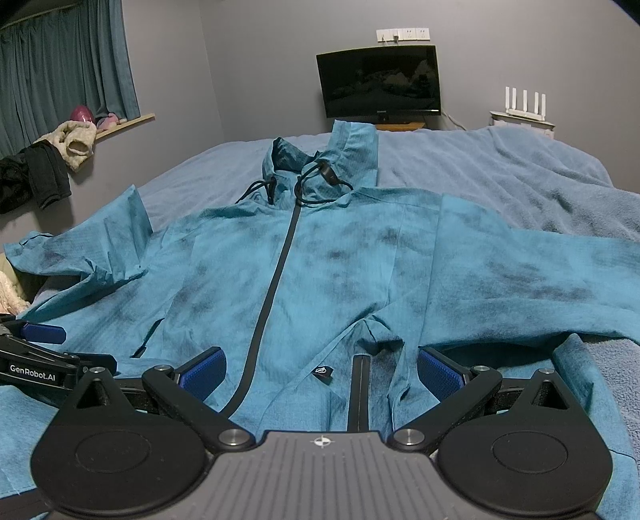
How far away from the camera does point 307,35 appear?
5.846 ft

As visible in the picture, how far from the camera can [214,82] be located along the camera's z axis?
2284 mm

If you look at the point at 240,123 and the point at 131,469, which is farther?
the point at 240,123

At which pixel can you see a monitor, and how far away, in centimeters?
(380, 84), 173.6 centimeters

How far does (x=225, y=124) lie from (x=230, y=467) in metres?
3.076

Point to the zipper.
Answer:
[276, 280]

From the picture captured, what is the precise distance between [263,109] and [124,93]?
1.241m

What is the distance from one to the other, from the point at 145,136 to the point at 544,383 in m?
2.637

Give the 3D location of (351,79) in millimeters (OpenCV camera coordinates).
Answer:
(206, -1400, 1777)

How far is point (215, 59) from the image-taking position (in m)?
2.119

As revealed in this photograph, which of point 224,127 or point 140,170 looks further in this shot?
point 224,127

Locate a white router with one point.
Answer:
(524, 108)

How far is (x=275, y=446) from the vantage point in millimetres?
55

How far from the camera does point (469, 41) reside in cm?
137.1

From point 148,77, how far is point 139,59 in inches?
7.75

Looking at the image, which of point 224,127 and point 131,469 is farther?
point 224,127

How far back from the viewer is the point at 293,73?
2.026 m

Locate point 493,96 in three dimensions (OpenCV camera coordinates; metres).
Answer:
(1.185, -1.249, 1.538)

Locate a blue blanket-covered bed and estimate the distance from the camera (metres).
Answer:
[520,172], 0.687 metres

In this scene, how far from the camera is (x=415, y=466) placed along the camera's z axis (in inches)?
1.90

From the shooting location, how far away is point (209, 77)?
2229 mm
